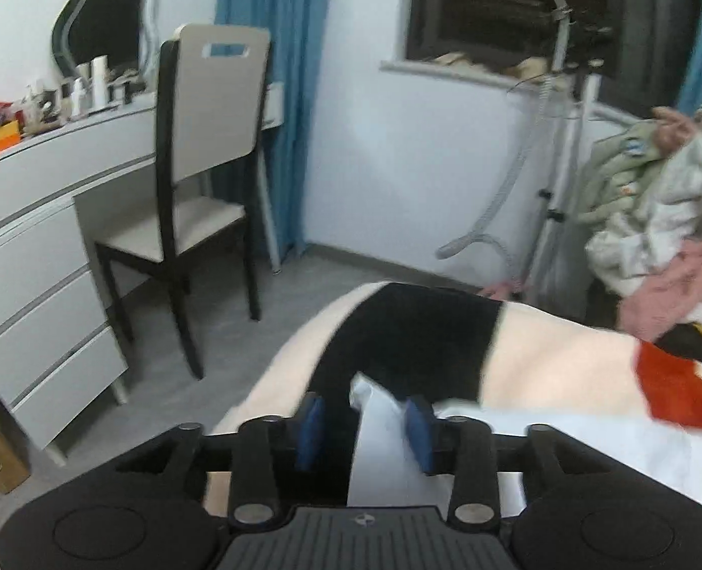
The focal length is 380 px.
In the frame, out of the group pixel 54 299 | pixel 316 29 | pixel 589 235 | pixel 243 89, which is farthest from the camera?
pixel 316 29

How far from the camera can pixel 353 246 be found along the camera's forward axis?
1.427 m

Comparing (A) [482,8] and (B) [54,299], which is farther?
(A) [482,8]

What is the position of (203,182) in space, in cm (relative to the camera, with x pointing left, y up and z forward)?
(58.1, 41.0, 137.2)

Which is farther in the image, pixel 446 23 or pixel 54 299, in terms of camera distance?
pixel 446 23

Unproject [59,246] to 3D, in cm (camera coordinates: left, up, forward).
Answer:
(61.3, 9.5, 61.6)

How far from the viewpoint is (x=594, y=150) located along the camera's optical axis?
0.827 metres

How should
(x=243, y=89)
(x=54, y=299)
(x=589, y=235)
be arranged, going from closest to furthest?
(x=54, y=299) < (x=243, y=89) < (x=589, y=235)

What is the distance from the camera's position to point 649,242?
0.609 m

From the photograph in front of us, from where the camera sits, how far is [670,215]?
1.842 feet

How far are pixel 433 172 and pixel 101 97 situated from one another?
3.510ft

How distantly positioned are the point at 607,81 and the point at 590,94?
1.482ft

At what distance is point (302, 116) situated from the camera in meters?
1.229

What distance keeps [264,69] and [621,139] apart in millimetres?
922

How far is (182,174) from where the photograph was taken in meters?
0.744

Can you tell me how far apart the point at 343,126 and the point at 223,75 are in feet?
1.949

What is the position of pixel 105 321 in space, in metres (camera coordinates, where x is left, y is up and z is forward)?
(0.614, -0.078, 0.796)

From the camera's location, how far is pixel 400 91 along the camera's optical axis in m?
1.106

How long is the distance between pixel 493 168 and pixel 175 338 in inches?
45.19

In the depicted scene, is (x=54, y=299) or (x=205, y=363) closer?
(x=54, y=299)

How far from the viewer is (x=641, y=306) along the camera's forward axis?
1.950ft

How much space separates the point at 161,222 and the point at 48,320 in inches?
13.35

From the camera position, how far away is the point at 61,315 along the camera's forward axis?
0.649 metres
